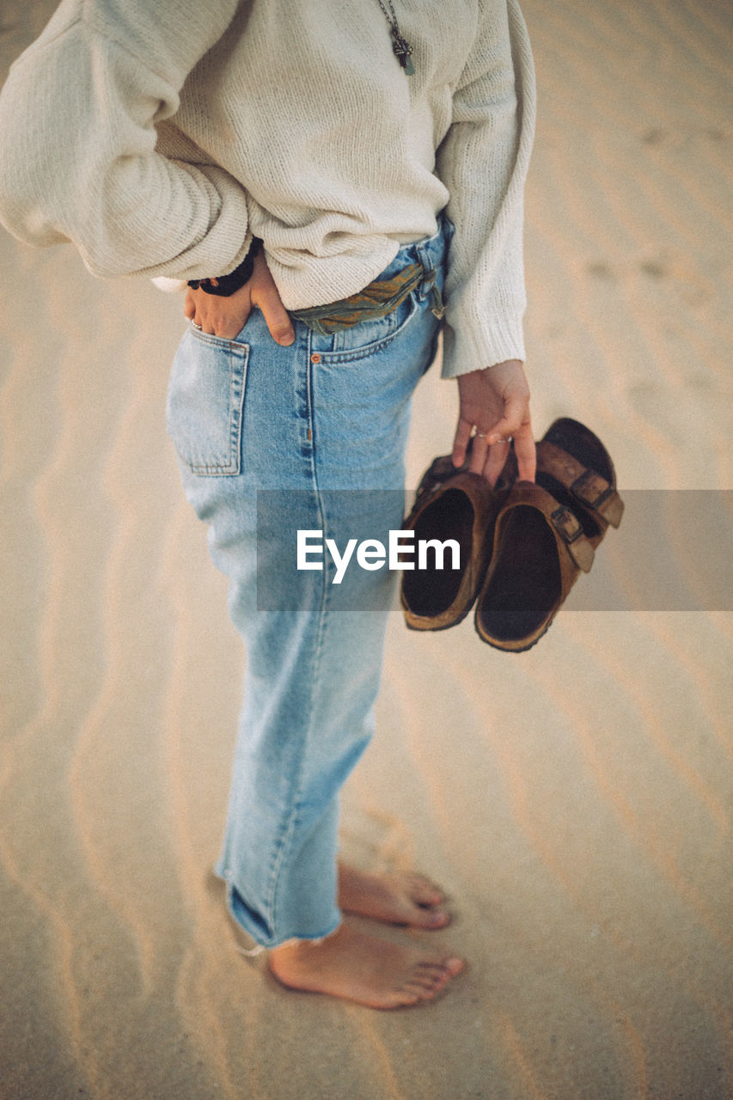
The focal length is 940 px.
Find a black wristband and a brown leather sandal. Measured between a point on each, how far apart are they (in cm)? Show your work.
Black wristband: pixel (231, 278), depth ≈ 77.8 cm
Brown leather sandal: pixel (547, 536), depth ≈ 104.3 cm
Gap in the image plane ≈ 37.6 cm
Depth gap = 104.3 - 77.8 = 26.5 cm
Distance = √(gap in the image plane² + depth gap²) = √(37.6² + 26.5²) = 46.0 cm
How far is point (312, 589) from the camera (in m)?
0.862
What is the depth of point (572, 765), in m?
1.405
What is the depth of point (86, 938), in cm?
123.9
